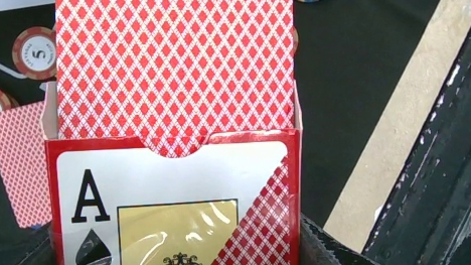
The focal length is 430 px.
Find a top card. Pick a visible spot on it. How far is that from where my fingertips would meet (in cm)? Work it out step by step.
Where the fingertips would meet: pixel (185, 217), depth ≈ 14.8 cm
Top card: pixel (176, 67), depth ≈ 11.3 cm
Ahead = object depth − fingertip depth = 11.3 − 14.8 = -3.5 cm
Right of the fingertips ≈ -0.1 cm
Down from the fingertips ≈ -4.5 cm
Straight-line distance = √(ahead² + right² + down²) = √((-3.5)² + (-0.1)² + (-4.5)²) = 5.7 cm
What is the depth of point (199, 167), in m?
0.110
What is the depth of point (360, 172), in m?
0.341
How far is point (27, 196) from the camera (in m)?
0.321
